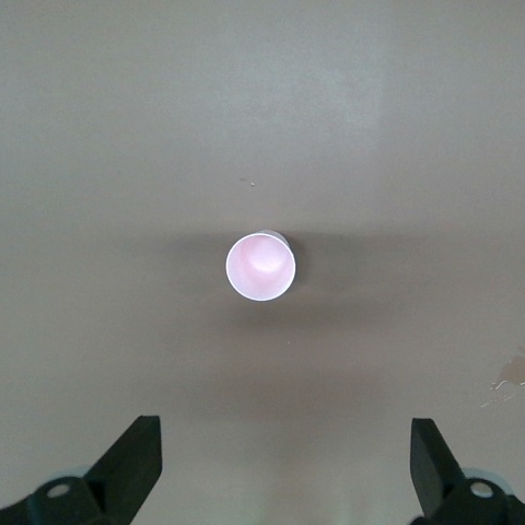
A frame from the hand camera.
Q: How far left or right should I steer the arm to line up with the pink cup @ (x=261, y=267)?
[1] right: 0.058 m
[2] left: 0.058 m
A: 2
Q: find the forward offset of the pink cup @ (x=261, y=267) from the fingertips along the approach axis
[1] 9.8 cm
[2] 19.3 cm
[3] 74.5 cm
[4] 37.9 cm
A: 4
